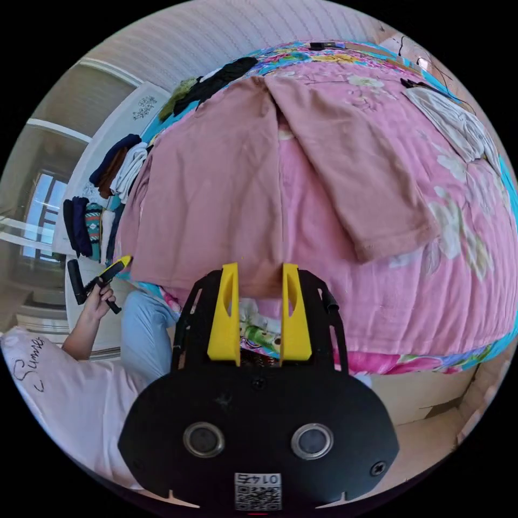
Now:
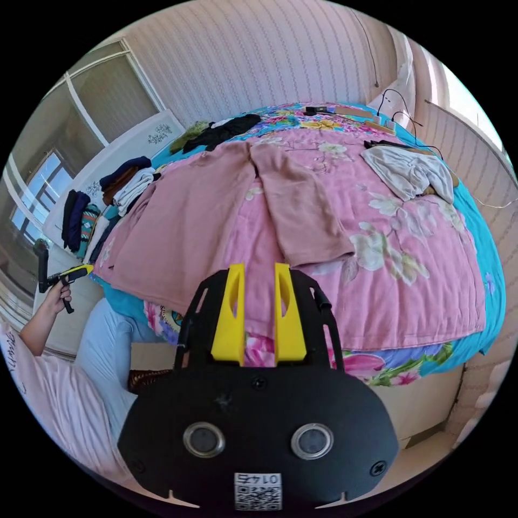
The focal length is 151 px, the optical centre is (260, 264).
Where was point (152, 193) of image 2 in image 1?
[150, 168]
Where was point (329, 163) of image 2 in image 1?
[371, 99]
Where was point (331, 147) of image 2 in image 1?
[363, 80]
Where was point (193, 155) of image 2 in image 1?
[187, 113]
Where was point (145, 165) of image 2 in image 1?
[135, 142]
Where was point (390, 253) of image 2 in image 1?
[466, 234]
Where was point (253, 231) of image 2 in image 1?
[292, 197]
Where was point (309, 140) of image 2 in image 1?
[332, 72]
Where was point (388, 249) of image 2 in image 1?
[464, 229]
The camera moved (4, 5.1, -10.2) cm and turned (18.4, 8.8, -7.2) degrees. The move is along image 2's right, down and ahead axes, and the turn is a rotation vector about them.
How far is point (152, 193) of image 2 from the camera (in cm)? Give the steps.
Match in image 1: (150, 168)
Lens distortion: too large to triangulate
Depth by eye ≈ 67.6 cm
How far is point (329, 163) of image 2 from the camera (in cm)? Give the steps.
Match in image 1: (371, 99)
Lens distortion: too large to triangulate
Depth by eye ≈ 40.2 cm
